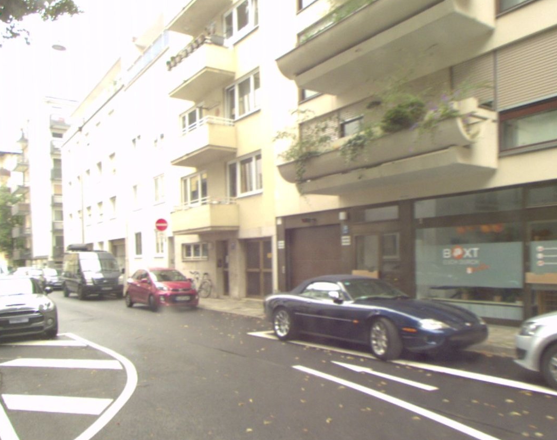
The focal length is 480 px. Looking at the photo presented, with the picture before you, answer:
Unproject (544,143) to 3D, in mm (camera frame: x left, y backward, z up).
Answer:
(-5022, -9222, 1424)

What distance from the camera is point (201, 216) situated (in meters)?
17.9

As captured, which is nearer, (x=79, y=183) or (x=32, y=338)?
(x=32, y=338)

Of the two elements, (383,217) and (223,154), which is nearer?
(383,217)

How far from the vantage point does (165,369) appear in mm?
7437

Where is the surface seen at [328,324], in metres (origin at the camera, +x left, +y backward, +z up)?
(-0.85, -8.00, -1.77)

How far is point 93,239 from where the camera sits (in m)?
36.5

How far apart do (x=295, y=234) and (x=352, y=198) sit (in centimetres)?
294

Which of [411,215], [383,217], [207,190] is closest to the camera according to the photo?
[411,215]

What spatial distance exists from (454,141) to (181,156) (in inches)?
508

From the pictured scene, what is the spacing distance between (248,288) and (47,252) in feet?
138

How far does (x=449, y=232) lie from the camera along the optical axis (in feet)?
34.7

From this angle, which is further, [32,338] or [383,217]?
[383,217]

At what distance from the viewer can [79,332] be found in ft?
39.2

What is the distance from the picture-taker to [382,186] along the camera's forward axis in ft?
35.6

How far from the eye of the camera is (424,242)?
11634mm

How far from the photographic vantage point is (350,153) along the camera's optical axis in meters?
10.4

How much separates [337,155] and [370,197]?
2130 mm

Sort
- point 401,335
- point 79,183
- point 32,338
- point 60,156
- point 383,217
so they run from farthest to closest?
1. point 60,156
2. point 79,183
3. point 383,217
4. point 32,338
5. point 401,335

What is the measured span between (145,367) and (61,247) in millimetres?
47566

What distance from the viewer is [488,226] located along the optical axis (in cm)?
981

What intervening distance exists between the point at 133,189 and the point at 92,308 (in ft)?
39.3

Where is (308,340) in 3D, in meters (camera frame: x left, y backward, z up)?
(-0.53, -8.50, -2.17)
